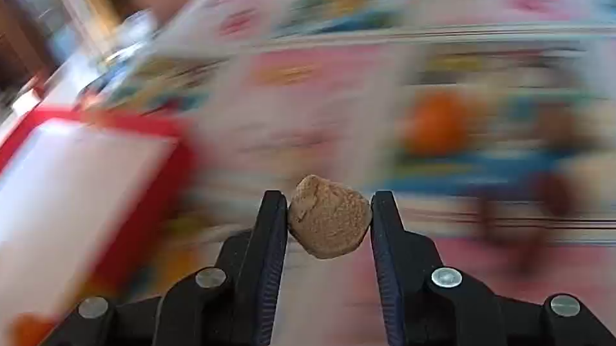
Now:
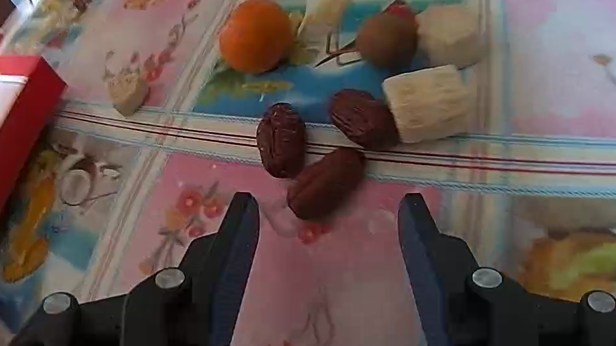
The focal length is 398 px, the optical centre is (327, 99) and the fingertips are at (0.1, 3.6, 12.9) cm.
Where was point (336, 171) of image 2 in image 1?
[544, 239]
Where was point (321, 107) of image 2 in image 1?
[510, 187]
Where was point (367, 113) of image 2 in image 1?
[557, 190]
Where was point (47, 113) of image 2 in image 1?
[177, 180]
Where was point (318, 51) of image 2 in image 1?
[485, 137]
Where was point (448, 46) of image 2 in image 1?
[600, 133]
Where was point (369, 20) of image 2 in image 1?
[527, 112]
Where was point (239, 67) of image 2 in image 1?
[420, 152]
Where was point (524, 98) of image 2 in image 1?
out of view
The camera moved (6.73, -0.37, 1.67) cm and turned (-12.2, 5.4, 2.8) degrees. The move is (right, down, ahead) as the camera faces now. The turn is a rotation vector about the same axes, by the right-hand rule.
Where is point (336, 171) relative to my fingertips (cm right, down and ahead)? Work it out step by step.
Same point in image 1: (544, 239)
Lens distortion: too large to triangulate
Depth ≈ 12.7 cm
Right of the camera = (x − centre x) × depth ÷ focal length = (336 − 327) × 12.7 ÷ 398 = 0.3 cm
Down from the camera = (y − centre y) × depth ÷ focal length = (171 − 99) × 12.7 ÷ 398 = 2.3 cm
From the fingertips = (right, down, depth) − fingertips = (0.3, 2.3, 12.7) − (0.1, 3.6, 12.9) = (0.2, -1.3, -0.2) cm
Would the fingertips close on that exact spot? maybe
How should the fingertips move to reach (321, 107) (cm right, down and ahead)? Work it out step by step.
Same point in image 1: (510, 187)
Lens distortion: too large to triangulate
Depth ≈ 16.0 cm
Right of the camera = (x − centre x) × depth ÷ focal length = (321 − 327) × 16.0 ÷ 398 = -0.2 cm
Down from the camera = (y − centre y) × depth ÷ focal length = (107 − 99) × 16.0 ÷ 398 = 0.3 cm
From the fingertips = (right, down, depth) − fingertips = (-0.2, 0.3, 16.0) − (0.1, 3.6, 12.9) = (-0.3, -3.3, 3.1) cm
Would the fingertips close on that exact spot? no
